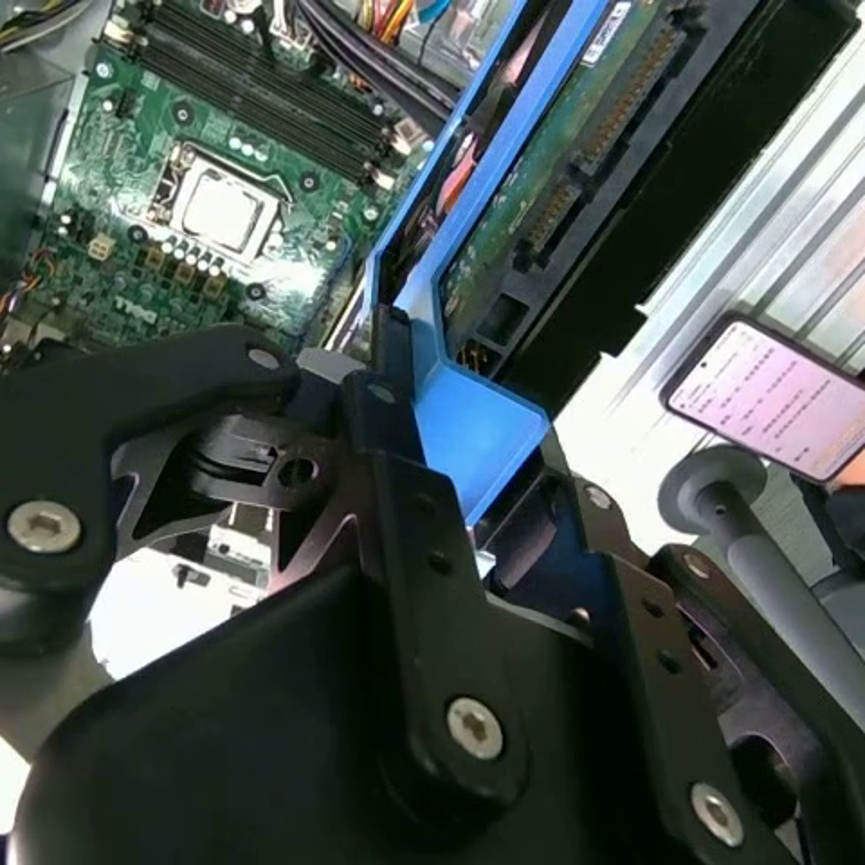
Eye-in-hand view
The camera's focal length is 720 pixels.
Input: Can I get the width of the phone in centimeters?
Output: 7.8 cm
